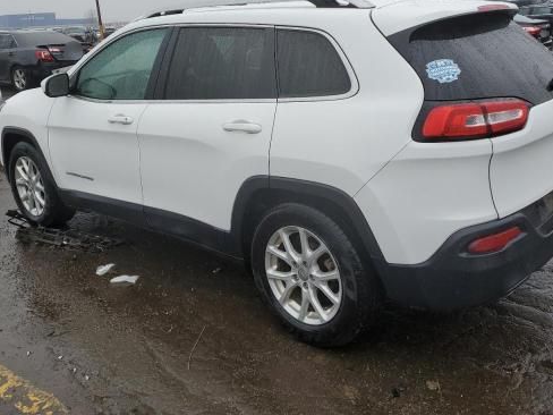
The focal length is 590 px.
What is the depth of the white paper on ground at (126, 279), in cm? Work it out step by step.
Edges: (110, 279), (137, 279)
Physical span ≈ 18.4 cm
Span in pixels = 137 - 110 = 27 px
Distance = focal length × physical span / span in pixels = 590 × 18.4 / 27 = 402.1 cm
